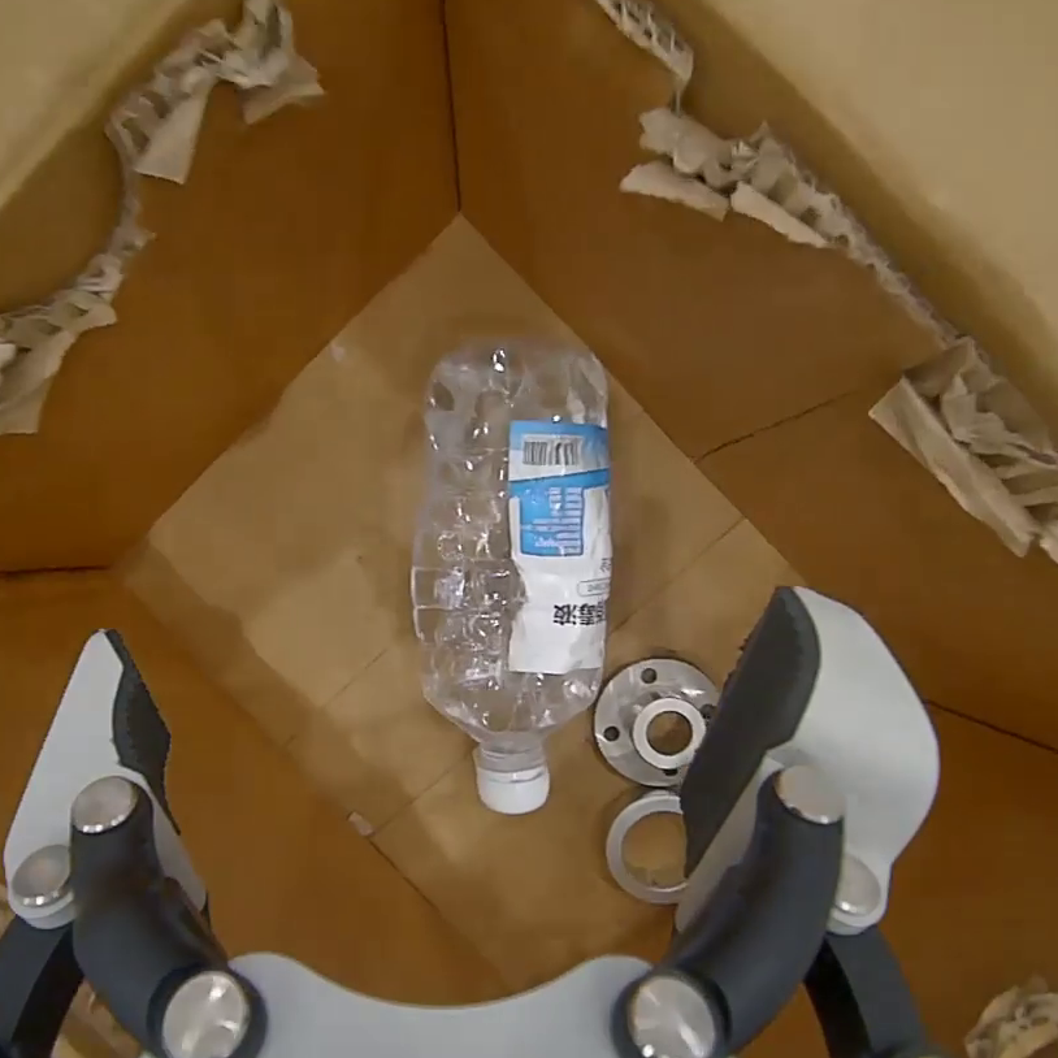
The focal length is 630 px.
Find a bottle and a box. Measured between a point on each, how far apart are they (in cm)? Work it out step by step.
Bottle: at (510, 581), depth: about 23.2 cm
Box: at (203, 477), depth: about 28.1 cm
Offset in the image plane: about 14.2 cm
Depth offset = 28.1 - 23.2 = 4.9 cm
Distance = sqrt(offset in the image plane^2 + depth offset^2) = sqrt(14.2^2 + 4.9^2) = 15.0 cm
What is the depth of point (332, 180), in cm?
18.4
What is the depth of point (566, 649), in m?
0.231
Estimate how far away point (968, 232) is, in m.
0.114
